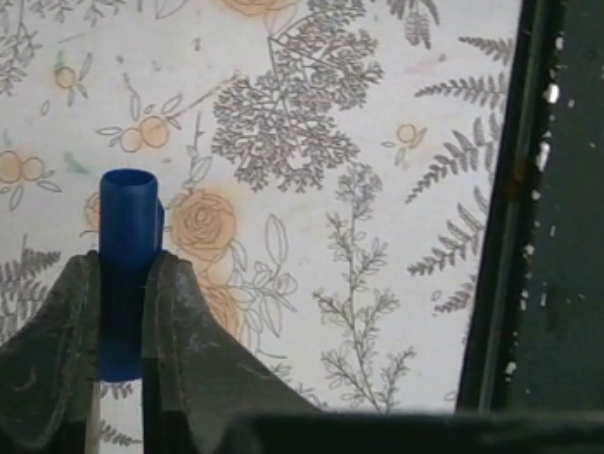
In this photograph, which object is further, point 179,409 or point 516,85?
point 516,85

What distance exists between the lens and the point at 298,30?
30.1 centimetres

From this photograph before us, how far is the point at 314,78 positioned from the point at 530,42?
0.290 ft

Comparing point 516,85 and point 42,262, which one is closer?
point 42,262

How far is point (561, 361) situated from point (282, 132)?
14.9 centimetres

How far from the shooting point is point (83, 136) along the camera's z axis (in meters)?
0.29

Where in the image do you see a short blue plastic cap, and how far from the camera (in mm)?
[127, 236], 133 mm

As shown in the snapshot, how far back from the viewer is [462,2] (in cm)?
31.2

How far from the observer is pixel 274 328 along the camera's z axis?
0.31 m

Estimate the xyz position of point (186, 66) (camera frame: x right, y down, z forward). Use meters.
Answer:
(-0.047, -0.064, 0.294)

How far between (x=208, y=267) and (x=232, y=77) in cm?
7.8

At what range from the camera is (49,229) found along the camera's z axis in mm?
291

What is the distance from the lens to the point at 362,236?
0.32 metres

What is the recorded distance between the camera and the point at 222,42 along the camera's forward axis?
29.6 centimetres

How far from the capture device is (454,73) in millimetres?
315

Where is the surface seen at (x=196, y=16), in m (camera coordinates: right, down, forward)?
(-0.043, -0.084, 0.292)

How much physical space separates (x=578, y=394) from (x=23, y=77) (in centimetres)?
26.3
